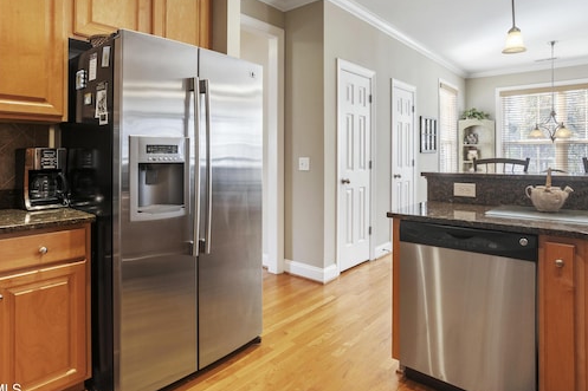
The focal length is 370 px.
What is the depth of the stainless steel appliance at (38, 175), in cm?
200.0
